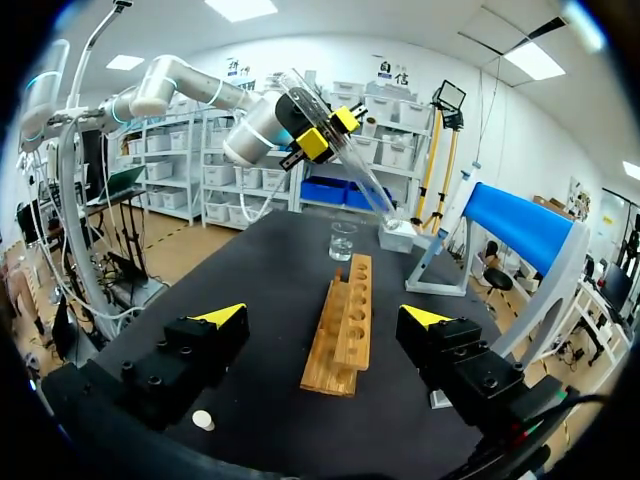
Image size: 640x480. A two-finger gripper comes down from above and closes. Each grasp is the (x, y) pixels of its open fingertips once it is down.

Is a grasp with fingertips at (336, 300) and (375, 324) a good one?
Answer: Yes

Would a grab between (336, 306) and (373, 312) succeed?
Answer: Yes

